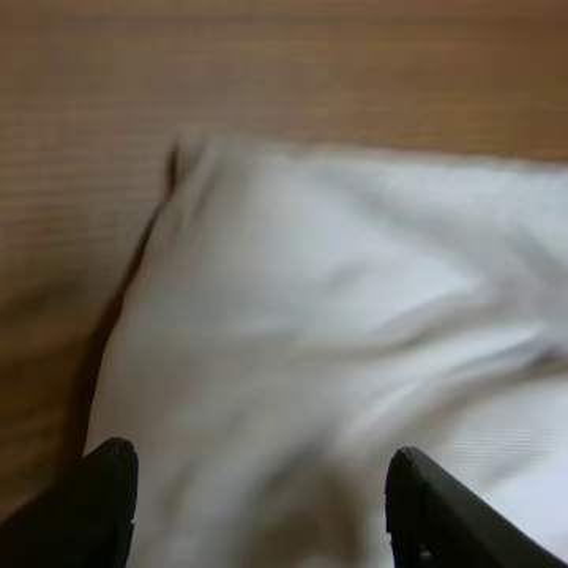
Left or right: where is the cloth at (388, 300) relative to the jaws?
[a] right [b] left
a
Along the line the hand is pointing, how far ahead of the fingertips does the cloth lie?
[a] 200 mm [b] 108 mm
b
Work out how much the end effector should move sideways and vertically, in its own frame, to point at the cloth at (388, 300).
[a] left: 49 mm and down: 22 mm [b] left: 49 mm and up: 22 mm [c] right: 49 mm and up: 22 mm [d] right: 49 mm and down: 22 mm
d
